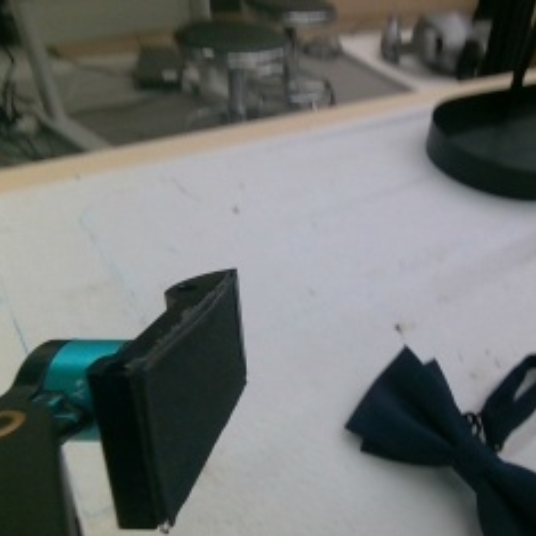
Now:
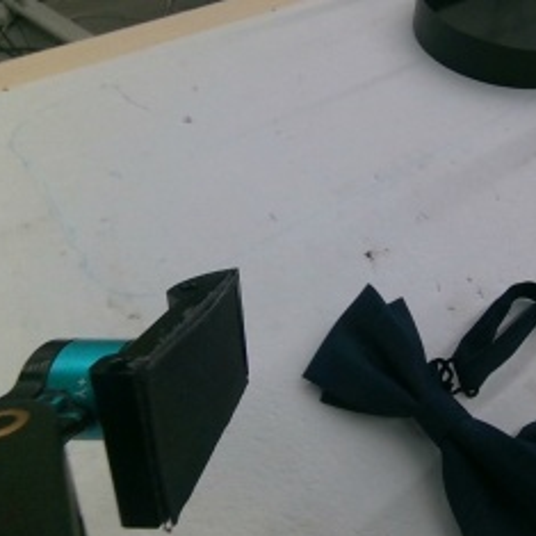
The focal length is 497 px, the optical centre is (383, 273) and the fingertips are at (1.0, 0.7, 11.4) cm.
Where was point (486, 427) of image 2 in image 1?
[517, 468]
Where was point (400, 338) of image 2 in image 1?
[436, 392]
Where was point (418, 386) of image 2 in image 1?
[453, 433]
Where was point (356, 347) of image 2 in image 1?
[395, 401]
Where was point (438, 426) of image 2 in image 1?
[474, 467]
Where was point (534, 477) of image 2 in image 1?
out of view
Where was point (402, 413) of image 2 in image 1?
[439, 460]
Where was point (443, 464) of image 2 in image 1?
[478, 503]
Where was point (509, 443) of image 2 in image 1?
out of view
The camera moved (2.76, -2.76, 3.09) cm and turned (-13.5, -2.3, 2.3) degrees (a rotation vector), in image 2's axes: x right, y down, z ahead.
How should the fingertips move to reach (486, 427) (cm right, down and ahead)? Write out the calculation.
In image 1: (517, 468)
Lens distortion: small
Without the rotation = (517, 468) rotated by (13.5, 2.3, -2.3) degrees = (535, 338)
Disparity in y = 338 - 427 = -89 px
Pixels from centre = 338 - 273 = 65 px
Depth = (focal length * move down - pixels from centre * move ahead) / disparity = (497 * (-2.76) - 65 * 3.09) / (-89) = (-1371.72 - 200.85) / (-89) = -1572.57 / (-89) = 17.7 cm
Right of the camera = (x - centre x) * depth / focal length = (486 - 383) * 17.7 / 497 = 3.7 cm
Down from the camera = (y - centre y) * depth / focal length = (427 - 273) * 17.7 / 497 = 5.5 cm
Offset = (right, down, depth) - fingertips = (3.7, 5.5, 17.7) - (1.0, 0.7, 11.4) = (2.7, 4.8, 6.3) cm
Between the fingers? no
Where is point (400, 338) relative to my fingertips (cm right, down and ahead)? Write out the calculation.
In image 1: (436, 392)
Lens distortion: small
Without the rotation = (436, 392) rotated by (13.5, 2.3, -2.3) degrees = (457, 270)
Disparity in y = 270 - 338 = -68 px
Pixels from centre = 270 - 273 = -3 px
Depth = (focal length * move down - pixels from centre * move ahead) / disparity = (497 * (-2.76) - (-3) * 3.09) / (-68) = (-1371.72 - (-9.27)) / (-68) = -1362.45 / (-68) = 20.0 cm
Right of the camera = (x - centre x) * depth / focal length = (400 - 383) * 20.0 / 497 = 0.7 cm
Down from the camera = (y - centre y) * depth / focal length = (338 - 273) * 20.0 / 497 = 2.6 cm
Offset = (right, down, depth) - fingertips = (0.7, 2.6, 20.0) - (1.0, 0.7, 11.4) = (-0.3, 1.9, 8.6) cm
Between the fingers? no
